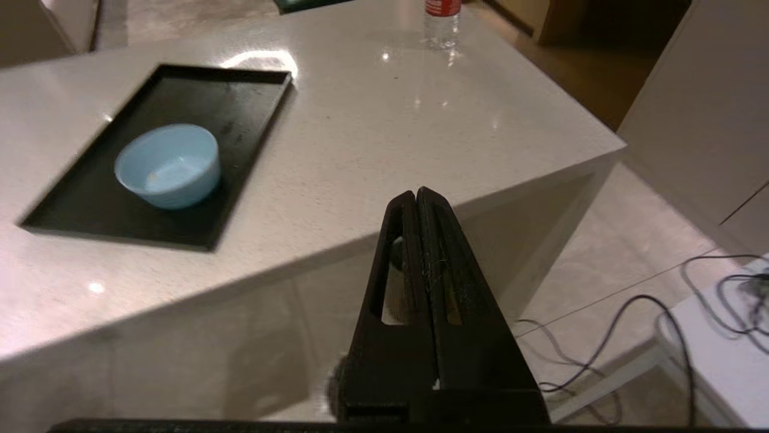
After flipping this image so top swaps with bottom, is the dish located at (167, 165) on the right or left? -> Left
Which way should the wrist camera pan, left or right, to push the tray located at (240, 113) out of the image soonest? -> Right
